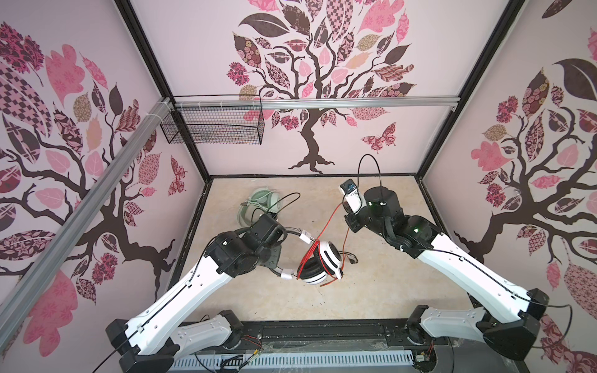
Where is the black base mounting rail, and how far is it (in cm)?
(282, 336), 76.9 cm
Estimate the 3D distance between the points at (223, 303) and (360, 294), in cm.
50.9
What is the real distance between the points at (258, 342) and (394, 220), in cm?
59.9
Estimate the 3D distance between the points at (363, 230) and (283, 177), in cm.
50.8
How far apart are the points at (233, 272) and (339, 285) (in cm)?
52.8
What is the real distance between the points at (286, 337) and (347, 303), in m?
0.244
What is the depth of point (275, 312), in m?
0.810
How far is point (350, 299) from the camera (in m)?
0.844
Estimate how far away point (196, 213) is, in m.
1.141
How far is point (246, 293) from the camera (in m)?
0.855
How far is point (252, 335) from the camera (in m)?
0.747
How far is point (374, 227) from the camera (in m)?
0.553
